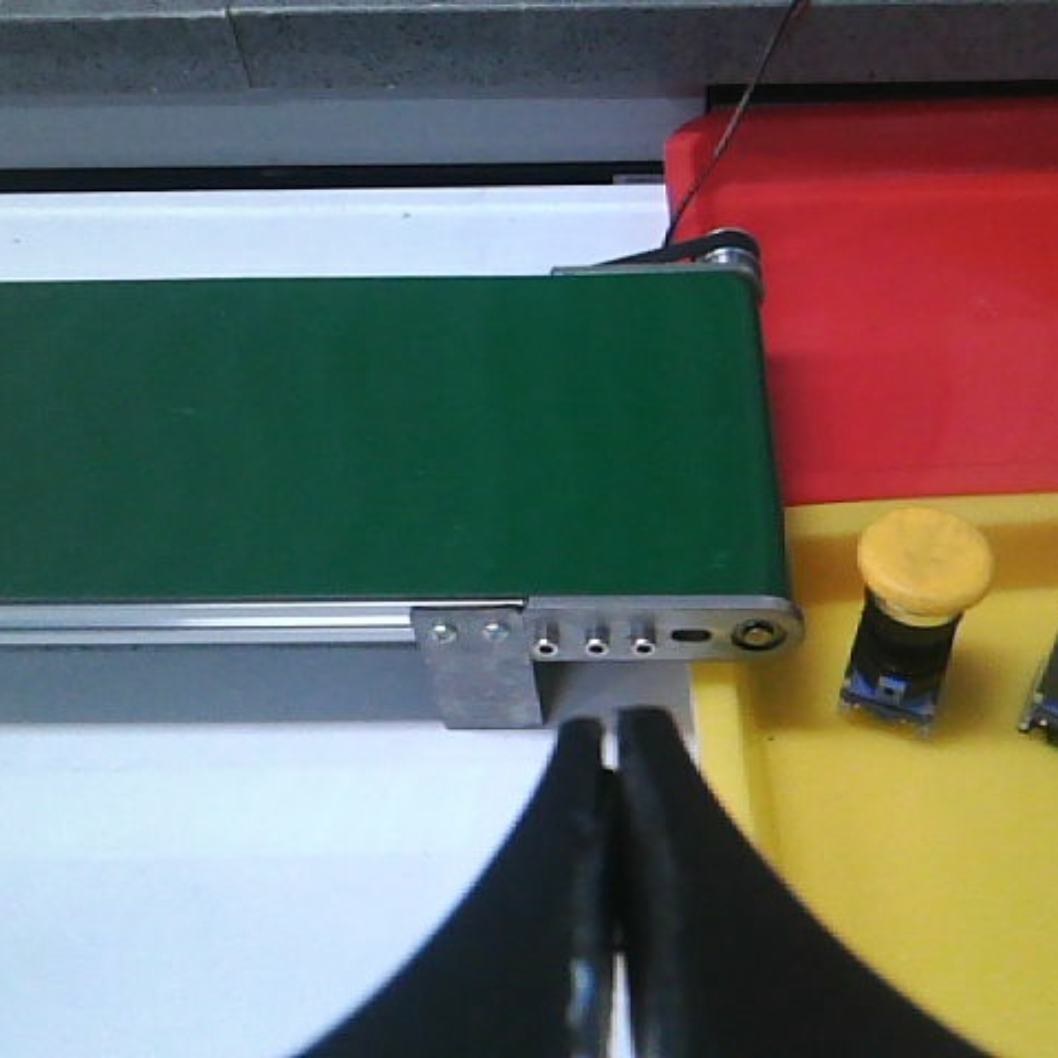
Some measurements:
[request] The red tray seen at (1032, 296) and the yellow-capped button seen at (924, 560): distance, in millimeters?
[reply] Straight line: 240 millimeters.
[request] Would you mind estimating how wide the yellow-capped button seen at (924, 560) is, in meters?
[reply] Somewhere near 0.036 meters.
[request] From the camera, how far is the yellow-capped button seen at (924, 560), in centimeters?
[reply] It's 30.8 centimeters away.
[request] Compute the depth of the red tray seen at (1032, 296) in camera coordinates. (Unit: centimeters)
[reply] 49.5 centimeters.
